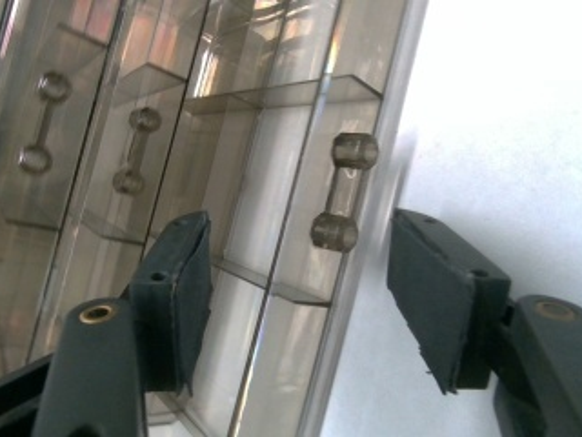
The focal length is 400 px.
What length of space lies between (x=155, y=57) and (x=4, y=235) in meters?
0.09

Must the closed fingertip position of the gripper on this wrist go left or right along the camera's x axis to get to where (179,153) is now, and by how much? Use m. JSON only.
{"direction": "left", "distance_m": 0.049}

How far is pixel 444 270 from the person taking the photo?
73mm

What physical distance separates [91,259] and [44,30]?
0.08 m

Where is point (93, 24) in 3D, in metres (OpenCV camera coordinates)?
(-0.072, -0.070, 0.137)

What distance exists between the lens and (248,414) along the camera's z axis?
154 mm

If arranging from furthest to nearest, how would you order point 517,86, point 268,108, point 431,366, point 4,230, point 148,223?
point 268,108 > point 148,223 > point 4,230 > point 517,86 > point 431,366

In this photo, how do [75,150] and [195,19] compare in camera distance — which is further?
[195,19]

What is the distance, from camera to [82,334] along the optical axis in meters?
0.06

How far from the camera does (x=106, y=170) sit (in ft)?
0.48

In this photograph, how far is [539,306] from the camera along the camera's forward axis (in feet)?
0.21

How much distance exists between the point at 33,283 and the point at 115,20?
10.2cm

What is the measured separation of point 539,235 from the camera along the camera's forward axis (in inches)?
3.80

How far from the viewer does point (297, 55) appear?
176 mm

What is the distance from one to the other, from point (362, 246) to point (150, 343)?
0.262ft

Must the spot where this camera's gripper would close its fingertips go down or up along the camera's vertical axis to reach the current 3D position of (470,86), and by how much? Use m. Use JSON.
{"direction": "up", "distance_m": 0.045}

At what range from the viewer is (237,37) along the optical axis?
0.18 meters

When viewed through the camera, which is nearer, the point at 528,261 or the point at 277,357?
the point at 528,261

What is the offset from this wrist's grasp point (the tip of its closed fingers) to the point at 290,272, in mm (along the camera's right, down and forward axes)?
(-1, 13, 38)

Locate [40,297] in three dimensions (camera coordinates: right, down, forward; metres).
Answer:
(-0.093, 0.029, 0.139)

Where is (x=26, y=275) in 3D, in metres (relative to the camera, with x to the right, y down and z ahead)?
(-0.096, 0.021, 0.135)

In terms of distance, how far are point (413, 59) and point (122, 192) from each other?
4.57 inches

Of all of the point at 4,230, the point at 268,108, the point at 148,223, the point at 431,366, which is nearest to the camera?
the point at 431,366

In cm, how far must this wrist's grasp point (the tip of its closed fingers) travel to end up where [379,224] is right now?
3.2

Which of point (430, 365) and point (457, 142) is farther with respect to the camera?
point (457, 142)

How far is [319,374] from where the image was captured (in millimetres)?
134

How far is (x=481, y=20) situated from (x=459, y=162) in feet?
0.14
